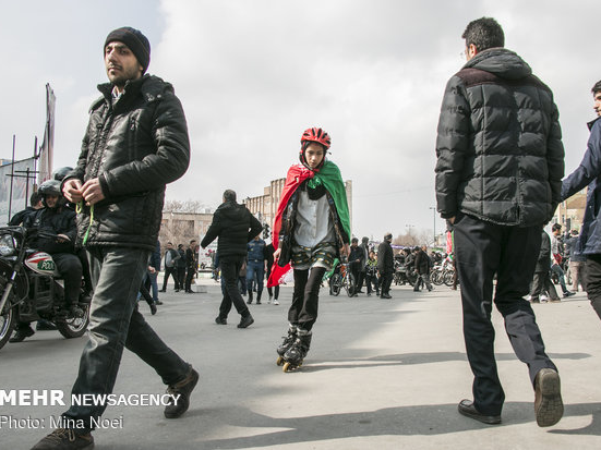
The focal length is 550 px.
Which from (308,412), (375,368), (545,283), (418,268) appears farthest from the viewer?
(418,268)

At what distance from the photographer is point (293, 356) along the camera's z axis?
4479 mm

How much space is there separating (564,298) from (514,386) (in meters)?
12.0

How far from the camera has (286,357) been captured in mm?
4485

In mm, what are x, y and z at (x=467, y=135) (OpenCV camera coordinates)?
(933, -500, 3070)

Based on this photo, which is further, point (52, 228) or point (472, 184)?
point (52, 228)

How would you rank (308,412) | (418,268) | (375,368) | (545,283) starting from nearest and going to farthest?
(308,412), (375,368), (545,283), (418,268)

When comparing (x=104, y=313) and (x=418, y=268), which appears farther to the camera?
(x=418, y=268)

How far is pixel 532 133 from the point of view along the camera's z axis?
301 cm

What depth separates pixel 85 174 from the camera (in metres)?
3.08

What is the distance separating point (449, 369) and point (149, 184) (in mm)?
2835

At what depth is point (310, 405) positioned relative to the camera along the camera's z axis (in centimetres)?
335

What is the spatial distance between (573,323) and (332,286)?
38.9 ft

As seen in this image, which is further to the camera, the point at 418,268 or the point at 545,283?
the point at 418,268

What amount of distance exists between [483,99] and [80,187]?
2209 millimetres

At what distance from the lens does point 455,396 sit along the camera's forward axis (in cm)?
352

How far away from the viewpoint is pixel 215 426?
118 inches

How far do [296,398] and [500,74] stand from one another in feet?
7.60

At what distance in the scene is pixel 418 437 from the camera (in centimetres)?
271

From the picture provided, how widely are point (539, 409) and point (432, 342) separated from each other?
3418 millimetres

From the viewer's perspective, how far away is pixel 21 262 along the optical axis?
5.97m

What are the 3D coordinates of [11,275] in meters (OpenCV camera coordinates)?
(-3.07, 0.53, 5.95)

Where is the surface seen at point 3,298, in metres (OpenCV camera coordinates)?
(-3.01, 0.74, 5.69)
